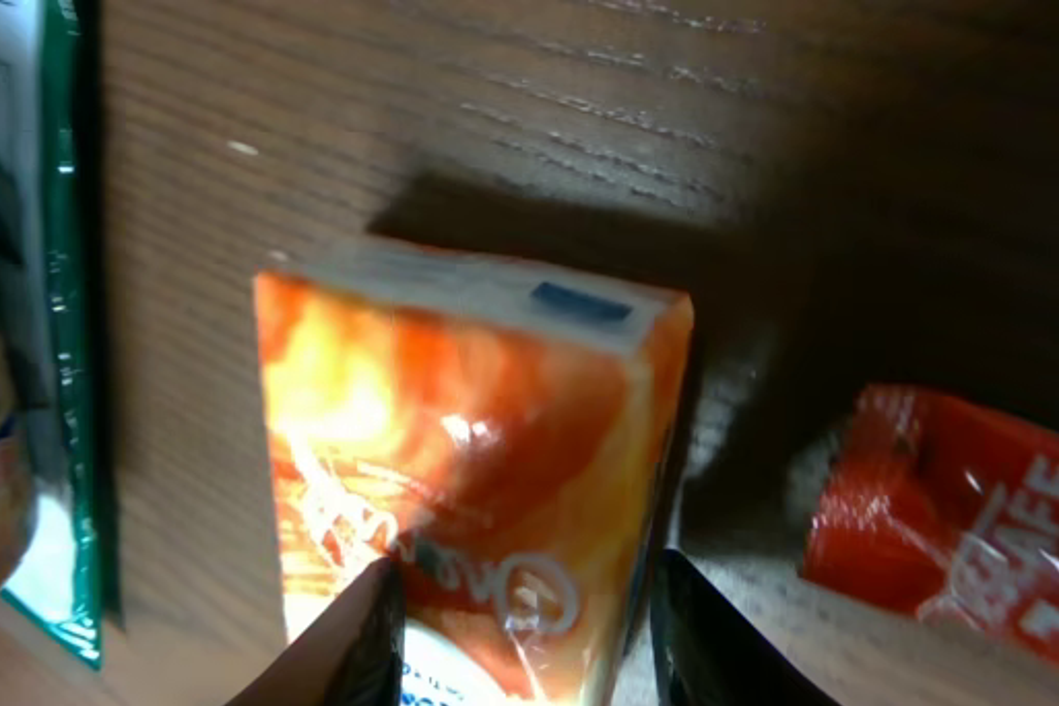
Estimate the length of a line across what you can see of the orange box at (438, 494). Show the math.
Real size ≈ 5.2 cm
Opposite edges: (273, 467), (646, 529)
Size in pixels = √((646 − 273)² + (529 − 467)²) = 378 px
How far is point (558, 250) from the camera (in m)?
0.09
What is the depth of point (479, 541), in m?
0.08
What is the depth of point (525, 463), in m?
0.08
